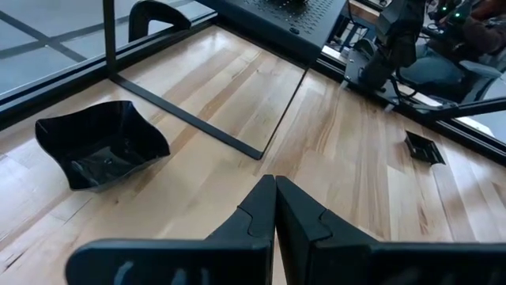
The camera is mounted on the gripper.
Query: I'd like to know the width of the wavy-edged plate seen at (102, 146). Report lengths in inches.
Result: about 3.3 in
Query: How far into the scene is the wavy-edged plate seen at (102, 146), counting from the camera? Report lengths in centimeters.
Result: about 25.9 cm
